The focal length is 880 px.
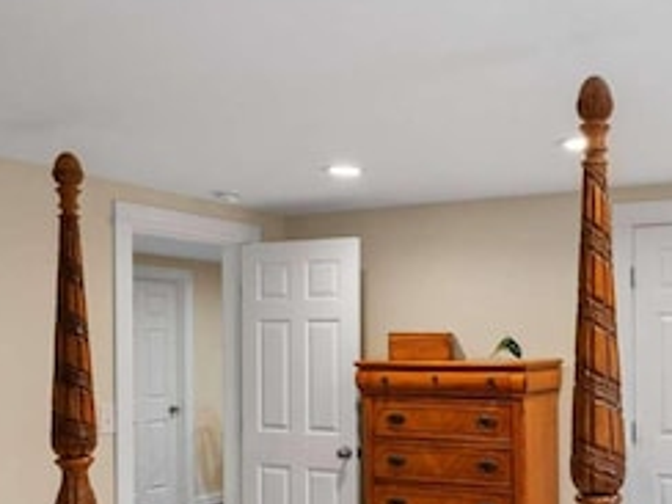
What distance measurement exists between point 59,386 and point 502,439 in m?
1.80

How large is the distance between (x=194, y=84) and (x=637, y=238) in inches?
87.6

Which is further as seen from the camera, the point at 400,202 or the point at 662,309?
the point at 400,202

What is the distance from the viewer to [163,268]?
7828mm

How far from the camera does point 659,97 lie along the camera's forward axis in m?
2.68

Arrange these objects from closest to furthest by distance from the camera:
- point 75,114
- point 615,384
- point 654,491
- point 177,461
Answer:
point 615,384
point 75,114
point 654,491
point 177,461

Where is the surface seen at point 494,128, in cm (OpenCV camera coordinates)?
(57, -43, 314)

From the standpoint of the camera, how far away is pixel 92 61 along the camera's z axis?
8.88 feet

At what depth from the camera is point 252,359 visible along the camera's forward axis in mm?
4989

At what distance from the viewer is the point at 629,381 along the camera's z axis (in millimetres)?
3986

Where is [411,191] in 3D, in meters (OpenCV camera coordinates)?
(0.39, -0.29, 4.42)

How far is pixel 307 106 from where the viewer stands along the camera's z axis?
3.01 meters

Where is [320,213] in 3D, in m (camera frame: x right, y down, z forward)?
(-0.06, -0.20, 5.18)

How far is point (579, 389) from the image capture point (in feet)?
6.53

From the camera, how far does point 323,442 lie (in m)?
4.63

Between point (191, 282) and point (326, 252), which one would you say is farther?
point (191, 282)

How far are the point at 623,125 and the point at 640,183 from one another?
43.3 inches

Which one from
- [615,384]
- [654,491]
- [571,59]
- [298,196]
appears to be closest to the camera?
[615,384]

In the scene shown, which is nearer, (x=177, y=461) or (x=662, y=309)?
(x=662, y=309)

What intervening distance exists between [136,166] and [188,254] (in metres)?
3.56

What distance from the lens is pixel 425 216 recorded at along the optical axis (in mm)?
4777

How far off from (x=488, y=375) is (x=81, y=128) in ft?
6.07

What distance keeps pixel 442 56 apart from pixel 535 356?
2252 mm
